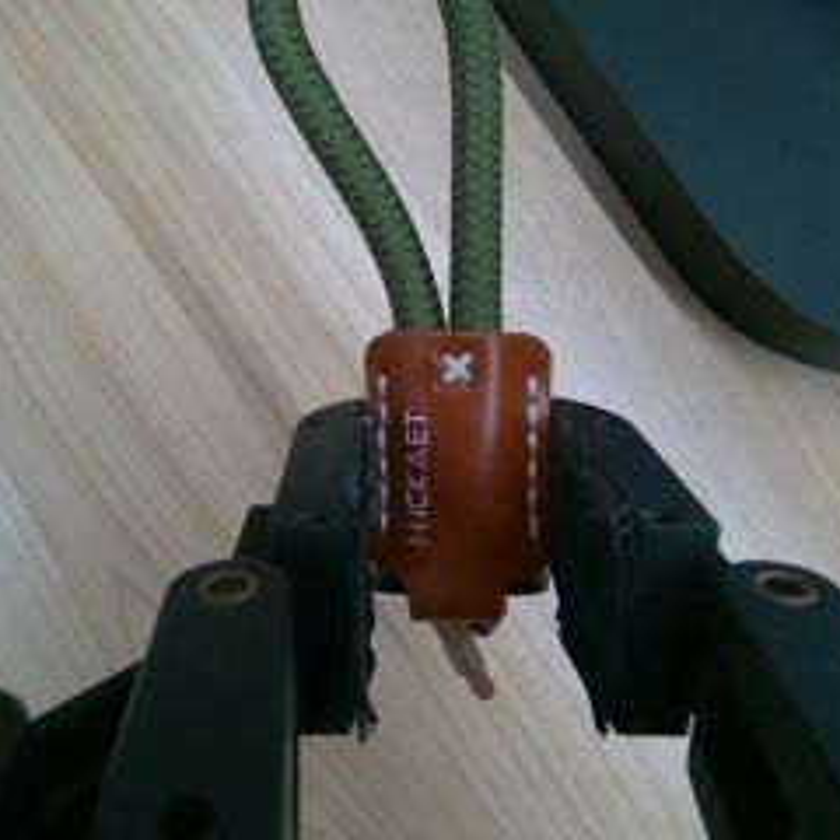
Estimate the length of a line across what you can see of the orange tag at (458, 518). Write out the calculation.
Physical size: about 3.6 cm
Endpoints: (458, 334), (458, 621)
Apparent size = 621 - 334 = 287 px
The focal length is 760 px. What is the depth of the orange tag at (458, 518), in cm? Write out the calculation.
Distance = focal length * physical size / apparent size = 760 * 3.6 / 287 = 9.5 cm
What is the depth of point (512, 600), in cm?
21.5
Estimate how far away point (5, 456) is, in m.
0.214
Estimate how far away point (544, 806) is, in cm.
21.0
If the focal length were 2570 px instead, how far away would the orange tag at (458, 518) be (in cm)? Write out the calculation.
Distance = focal length * physical size / apparent size = 2570 * 3.6 / 287 = 32.2 cm
